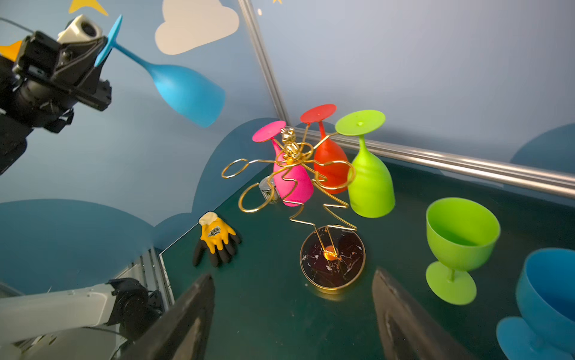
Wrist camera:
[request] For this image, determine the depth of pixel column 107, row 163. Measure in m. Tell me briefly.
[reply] Relative to the camera, pixel column 107, row 163 sits at a depth of 0.628 metres.
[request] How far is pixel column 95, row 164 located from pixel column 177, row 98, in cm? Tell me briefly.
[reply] The distance of pixel column 95, row 164 from pixel column 177, row 98 is about 50.3 centimetres.
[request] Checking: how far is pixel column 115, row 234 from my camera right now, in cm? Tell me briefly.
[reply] Pixel column 115, row 234 lies at roughly 68.0 centimetres from the camera.
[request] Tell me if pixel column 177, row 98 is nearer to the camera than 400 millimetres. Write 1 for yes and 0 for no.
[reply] 1
